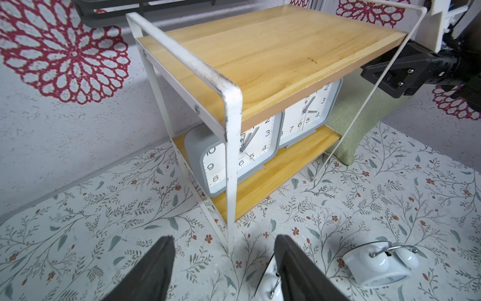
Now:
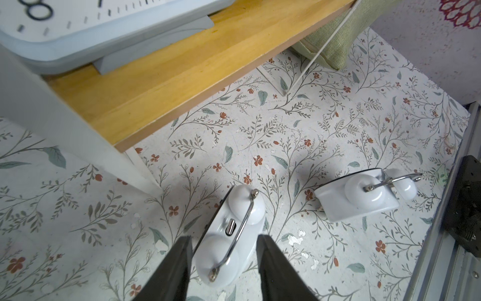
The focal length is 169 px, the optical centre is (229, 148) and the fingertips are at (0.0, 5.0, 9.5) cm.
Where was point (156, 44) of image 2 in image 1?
[243, 179]
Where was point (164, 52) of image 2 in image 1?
[246, 181]
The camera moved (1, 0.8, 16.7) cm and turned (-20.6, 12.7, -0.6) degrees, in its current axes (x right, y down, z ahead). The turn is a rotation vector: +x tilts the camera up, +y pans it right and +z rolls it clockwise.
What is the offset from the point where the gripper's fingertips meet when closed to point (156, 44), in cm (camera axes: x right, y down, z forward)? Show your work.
Match in image 1: (243, 179)
Lens distortion: small, but non-square pixels can throw off triangulation
Depth ~ 10.1 cm
Right of the camera ~ -4.3 cm
Down from the camera ~ -5.9 cm
From the fingertips = (right, down, depth) - fingertips = (-4.3, -5.9, 10.1) - (0.0, 5.0, 9.5) = (-4.3, -10.9, 0.6) cm
Between the fingers? no
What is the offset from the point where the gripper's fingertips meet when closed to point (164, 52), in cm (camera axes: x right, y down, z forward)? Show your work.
Match in image 1: (246, 181)
Lens distortion: small, but non-square pixels can throw off triangulation
Depth ~ 10.7 cm
Right of the camera ~ -4.1 cm
Down from the camera ~ -5.8 cm
From the fingertips = (right, down, depth) - fingertips = (-4.1, -5.8, 10.7) - (0.0, 5.0, 9.5) = (-4.1, -10.8, 1.2) cm
Between the fingers? no
